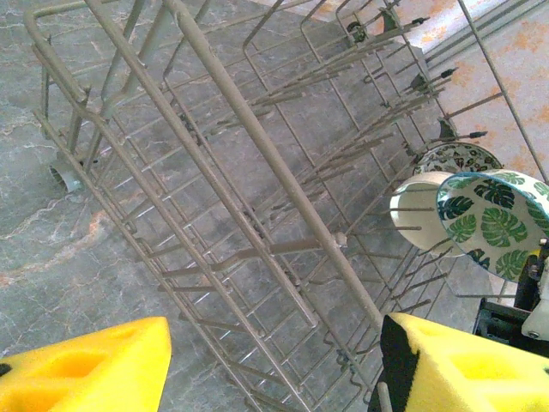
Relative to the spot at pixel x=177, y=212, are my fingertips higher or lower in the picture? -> lower
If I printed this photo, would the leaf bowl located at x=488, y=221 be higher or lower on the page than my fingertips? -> higher
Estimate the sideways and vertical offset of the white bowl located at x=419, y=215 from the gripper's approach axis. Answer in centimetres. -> 19.6 to the right, 13.7 down
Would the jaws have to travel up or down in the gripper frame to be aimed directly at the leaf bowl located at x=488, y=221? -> down
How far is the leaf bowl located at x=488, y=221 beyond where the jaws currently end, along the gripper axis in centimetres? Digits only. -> 24.7
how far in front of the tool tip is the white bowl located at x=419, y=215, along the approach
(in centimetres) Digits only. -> 33.9
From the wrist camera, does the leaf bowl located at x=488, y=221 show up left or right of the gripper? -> right
